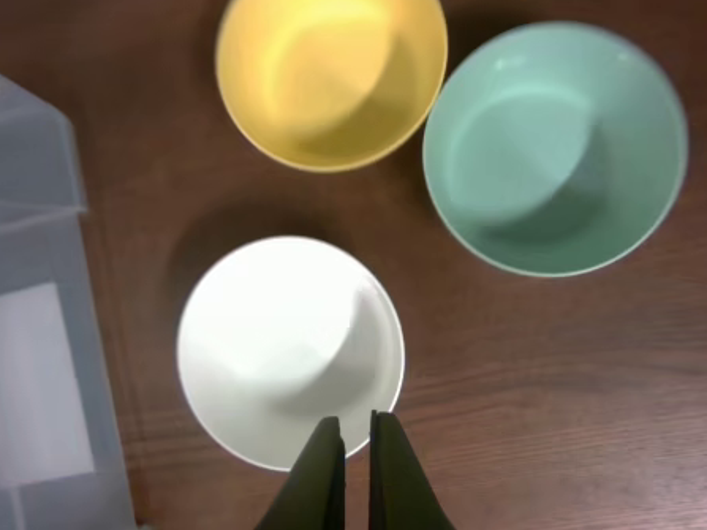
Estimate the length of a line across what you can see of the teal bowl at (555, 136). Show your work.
Physical size: about 12.1 cm
Opposite edges: (466, 60), (645, 239)
Apparent size = sqrt((645 - 466)^2 + (239 - 60)^2) = 253 px
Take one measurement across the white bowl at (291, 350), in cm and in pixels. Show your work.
Physical size: about 12.2 cm
Opposite edges: (180, 377), (399, 326)
Apparent size = sqrt((399 - 180)^2 + (377 - 326)^2) = 225 px
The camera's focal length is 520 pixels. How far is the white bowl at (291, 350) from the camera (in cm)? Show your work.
Depth = focal length * physical size / apparent size = 520 * 12.2 / 225 = 28.2 cm
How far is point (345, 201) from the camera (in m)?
0.31
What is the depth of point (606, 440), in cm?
28.1
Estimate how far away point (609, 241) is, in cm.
25.3
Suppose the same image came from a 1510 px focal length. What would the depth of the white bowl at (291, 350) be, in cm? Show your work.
Depth = focal length * physical size / apparent size = 1510 * 12.2 / 225 = 81.9 cm
